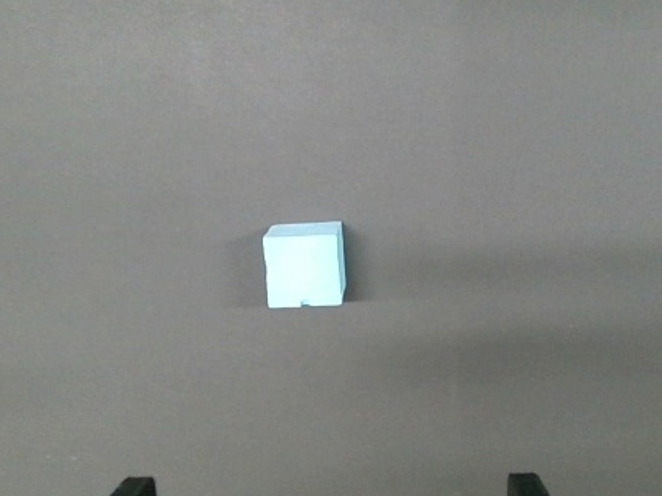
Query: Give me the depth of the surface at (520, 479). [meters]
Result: 0.139 m.
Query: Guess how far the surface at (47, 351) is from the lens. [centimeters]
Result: 58.3 cm.
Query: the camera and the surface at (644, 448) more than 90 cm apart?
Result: No.
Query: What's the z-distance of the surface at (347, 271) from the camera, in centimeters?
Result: 54.6 cm.
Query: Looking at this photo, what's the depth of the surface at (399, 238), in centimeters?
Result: 53.6 cm.
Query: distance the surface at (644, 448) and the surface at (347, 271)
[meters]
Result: 0.345 m.
